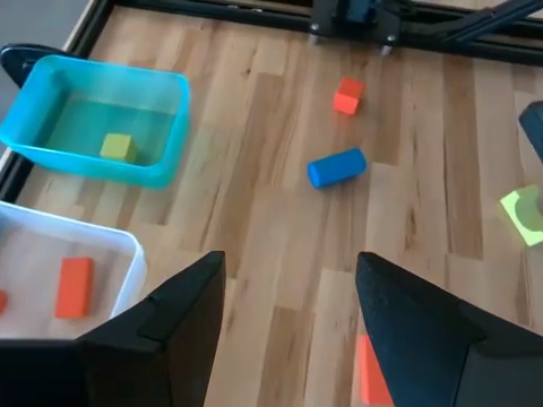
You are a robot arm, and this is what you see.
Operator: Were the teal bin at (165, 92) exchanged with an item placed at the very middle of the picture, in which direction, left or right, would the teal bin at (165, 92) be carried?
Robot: Right.
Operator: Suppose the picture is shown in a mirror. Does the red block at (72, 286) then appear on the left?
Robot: No.
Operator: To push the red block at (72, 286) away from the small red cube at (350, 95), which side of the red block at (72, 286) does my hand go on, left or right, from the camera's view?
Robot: Right.
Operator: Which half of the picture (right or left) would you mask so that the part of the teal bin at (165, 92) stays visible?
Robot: Right.
